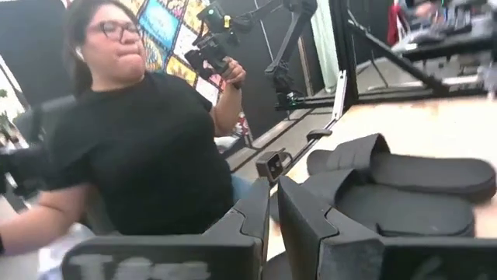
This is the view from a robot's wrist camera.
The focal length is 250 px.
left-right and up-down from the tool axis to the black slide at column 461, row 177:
25cm right; 9cm down.
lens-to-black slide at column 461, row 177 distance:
31cm.
